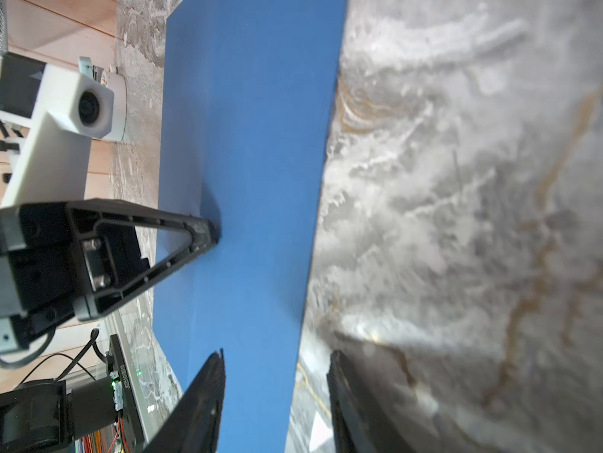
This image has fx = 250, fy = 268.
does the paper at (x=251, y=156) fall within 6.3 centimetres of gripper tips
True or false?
false
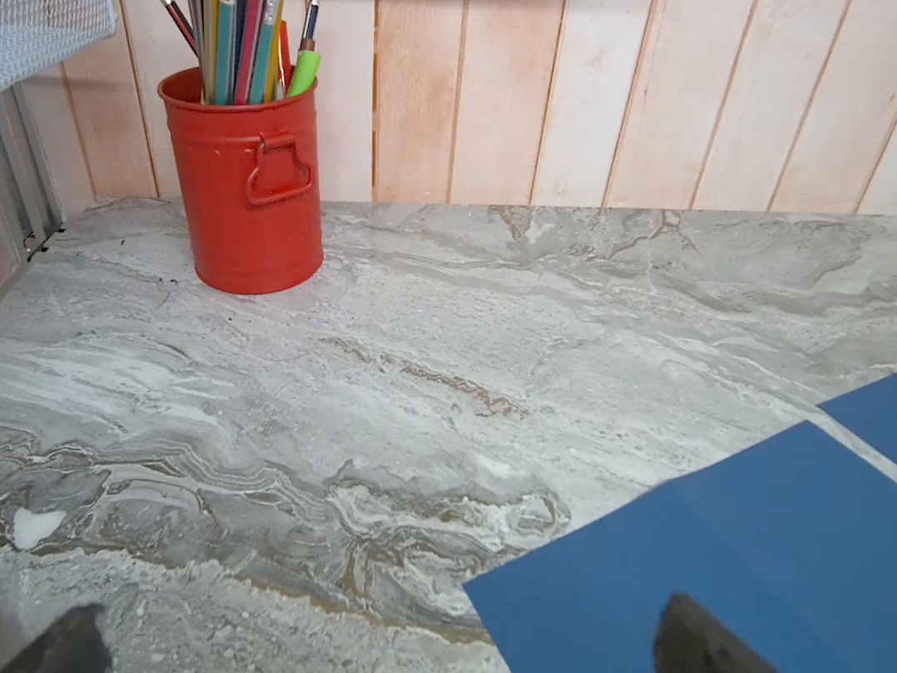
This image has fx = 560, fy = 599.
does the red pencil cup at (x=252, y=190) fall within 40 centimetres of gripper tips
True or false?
true
